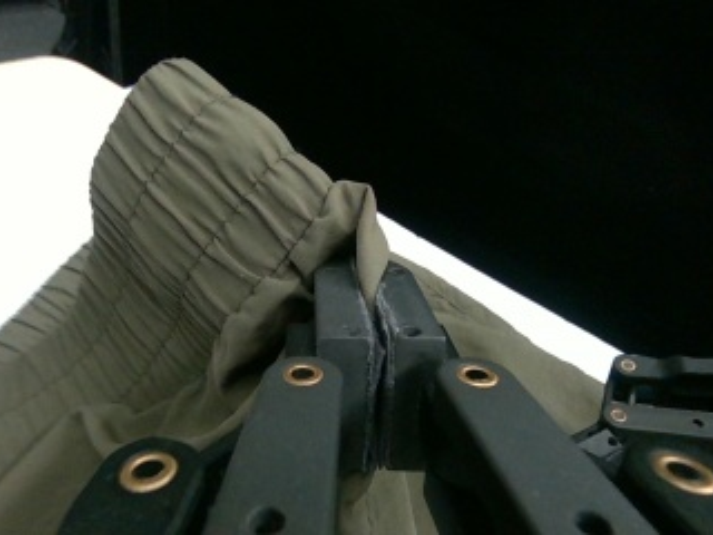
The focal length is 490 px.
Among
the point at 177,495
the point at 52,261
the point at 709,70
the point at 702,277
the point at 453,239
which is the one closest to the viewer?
the point at 177,495

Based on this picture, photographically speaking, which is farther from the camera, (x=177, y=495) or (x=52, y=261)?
(x=52, y=261)

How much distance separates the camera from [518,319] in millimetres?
345

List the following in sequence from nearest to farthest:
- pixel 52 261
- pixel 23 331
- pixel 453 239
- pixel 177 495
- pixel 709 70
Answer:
pixel 177 495 < pixel 23 331 < pixel 52 261 < pixel 709 70 < pixel 453 239

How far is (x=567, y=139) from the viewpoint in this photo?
72.2cm

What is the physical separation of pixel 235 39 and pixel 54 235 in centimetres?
81.9

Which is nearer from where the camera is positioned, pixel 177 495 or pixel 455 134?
pixel 177 495

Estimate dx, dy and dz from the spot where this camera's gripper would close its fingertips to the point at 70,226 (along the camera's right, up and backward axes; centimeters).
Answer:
(-15.1, 2.9, -12.9)

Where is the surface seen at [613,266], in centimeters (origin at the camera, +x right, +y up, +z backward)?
(39.2, 0.2, -77.2)

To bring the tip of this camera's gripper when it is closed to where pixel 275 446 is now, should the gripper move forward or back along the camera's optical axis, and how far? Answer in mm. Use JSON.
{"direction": "back", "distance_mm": 58}

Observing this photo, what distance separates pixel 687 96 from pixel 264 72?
0.68 m

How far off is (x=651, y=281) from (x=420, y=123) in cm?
42.9

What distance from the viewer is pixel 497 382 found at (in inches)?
2.83

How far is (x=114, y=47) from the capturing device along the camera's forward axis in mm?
1090

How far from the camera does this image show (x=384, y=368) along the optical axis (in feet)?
0.27

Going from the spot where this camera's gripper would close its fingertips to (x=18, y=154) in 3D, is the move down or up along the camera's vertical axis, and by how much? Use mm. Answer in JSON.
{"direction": "up", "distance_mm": 74}

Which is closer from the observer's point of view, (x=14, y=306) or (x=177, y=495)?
(x=177, y=495)

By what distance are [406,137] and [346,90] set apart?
13.8 centimetres

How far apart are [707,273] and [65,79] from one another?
82.8 centimetres

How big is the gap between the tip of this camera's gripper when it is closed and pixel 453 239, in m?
0.78

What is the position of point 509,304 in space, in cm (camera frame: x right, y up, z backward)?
(10.8, -2.6, -35.5)

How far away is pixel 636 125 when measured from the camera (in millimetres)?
678

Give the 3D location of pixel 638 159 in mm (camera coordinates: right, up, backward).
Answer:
(386, 149, -695)

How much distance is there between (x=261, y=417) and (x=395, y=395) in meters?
0.03

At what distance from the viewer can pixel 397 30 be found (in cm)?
76.3

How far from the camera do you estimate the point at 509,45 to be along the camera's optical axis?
703 mm

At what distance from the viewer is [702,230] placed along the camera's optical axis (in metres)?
0.70
